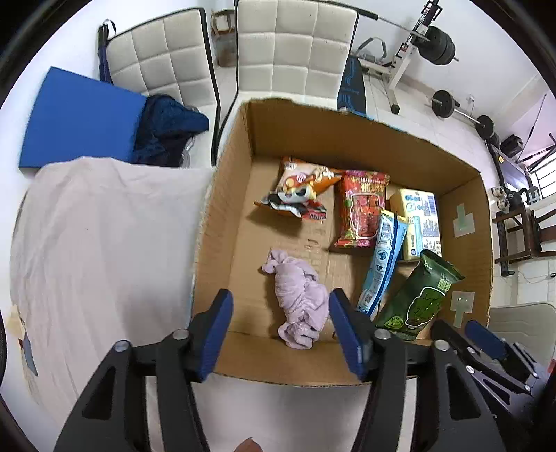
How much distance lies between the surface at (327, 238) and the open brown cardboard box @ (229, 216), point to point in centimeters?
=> 12.4
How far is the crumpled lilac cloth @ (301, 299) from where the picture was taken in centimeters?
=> 19.9
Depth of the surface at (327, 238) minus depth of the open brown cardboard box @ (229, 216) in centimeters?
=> 4.8
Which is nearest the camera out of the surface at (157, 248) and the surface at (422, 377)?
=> surface at (422, 377)
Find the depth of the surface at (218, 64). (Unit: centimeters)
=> 118.6
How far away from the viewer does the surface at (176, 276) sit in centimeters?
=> 24.3
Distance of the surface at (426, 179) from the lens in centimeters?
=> 25.0
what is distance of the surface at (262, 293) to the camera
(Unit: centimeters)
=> 24.4
